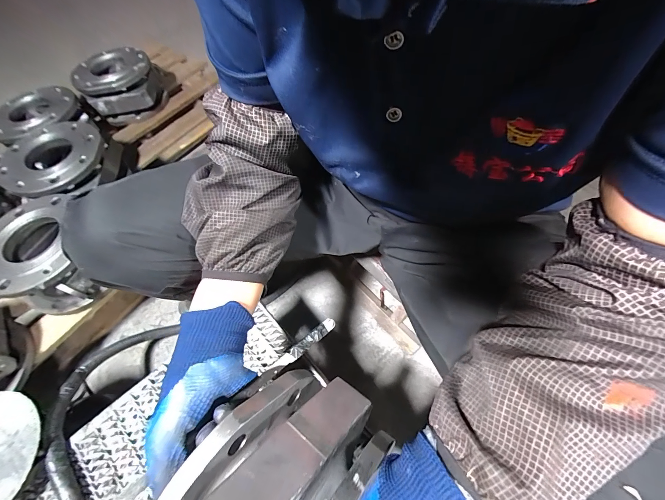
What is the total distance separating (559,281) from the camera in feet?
0.66

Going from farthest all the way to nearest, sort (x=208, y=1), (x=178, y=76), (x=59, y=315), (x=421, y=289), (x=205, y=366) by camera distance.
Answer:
(x=178, y=76), (x=59, y=315), (x=421, y=289), (x=205, y=366), (x=208, y=1)

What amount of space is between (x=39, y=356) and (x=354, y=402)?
61.8cm

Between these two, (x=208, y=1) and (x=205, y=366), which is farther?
(x=205, y=366)

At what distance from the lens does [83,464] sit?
401 mm

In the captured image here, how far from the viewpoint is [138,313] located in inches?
28.20

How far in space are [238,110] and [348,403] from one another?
0.954ft

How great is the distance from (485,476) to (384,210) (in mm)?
251

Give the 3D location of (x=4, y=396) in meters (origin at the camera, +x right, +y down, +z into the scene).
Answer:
(-0.455, 0.204, 0.407)

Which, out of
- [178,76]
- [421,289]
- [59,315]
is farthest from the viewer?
[178,76]

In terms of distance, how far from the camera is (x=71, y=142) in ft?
2.16

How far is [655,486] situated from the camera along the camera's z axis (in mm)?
170

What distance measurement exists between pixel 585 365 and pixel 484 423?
6.9 cm

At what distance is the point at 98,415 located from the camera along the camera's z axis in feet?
1.39

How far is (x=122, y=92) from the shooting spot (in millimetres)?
808

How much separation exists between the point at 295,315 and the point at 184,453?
0.46 metres

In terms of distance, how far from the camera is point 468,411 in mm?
201

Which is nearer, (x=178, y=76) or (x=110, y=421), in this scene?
(x=110, y=421)

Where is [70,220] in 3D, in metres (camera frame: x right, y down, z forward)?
(-0.261, -0.029, 0.291)

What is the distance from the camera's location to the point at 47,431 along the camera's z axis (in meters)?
0.40

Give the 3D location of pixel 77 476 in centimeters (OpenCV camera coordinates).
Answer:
(-34.5, 30.5, 39.6)

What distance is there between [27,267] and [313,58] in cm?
60.3

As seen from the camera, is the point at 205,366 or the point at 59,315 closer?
the point at 205,366
